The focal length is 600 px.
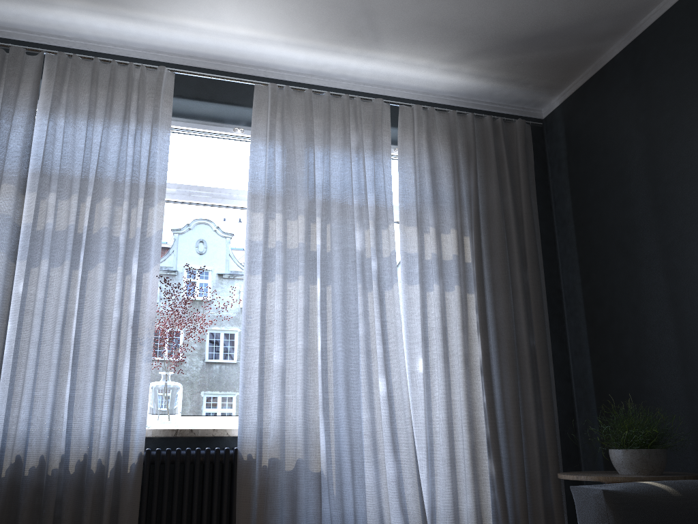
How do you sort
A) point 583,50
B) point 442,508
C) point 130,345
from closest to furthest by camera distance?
point 130,345, point 442,508, point 583,50

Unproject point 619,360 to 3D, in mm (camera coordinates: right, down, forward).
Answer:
(1514, 498, 3386)

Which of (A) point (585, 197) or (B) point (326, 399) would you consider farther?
(A) point (585, 197)

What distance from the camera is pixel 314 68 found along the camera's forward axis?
148 inches

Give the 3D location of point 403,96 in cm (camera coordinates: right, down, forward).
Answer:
(36, -115, 398)

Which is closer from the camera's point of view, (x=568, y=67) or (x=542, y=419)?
(x=542, y=419)

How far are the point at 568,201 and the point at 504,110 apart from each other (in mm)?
788

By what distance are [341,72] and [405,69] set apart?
40cm

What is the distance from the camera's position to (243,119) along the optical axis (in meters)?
3.79

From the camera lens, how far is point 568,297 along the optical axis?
387 centimetres

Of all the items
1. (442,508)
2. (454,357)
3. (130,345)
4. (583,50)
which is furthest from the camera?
(583,50)

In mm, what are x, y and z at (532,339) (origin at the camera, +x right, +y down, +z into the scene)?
(1087, 401, 3577)

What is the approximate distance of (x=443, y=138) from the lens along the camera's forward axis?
3.79m

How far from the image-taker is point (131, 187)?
3.10 meters

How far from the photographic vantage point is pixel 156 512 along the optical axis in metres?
2.80

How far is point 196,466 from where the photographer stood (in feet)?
9.51

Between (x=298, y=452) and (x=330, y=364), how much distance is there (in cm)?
46

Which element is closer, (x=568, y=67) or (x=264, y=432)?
(x=264, y=432)

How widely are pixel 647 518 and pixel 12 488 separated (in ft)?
8.48

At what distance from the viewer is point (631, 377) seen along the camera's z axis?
3.29 metres

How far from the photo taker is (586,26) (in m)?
3.41

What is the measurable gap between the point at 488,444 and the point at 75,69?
3.00 meters

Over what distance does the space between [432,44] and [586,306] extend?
182 centimetres
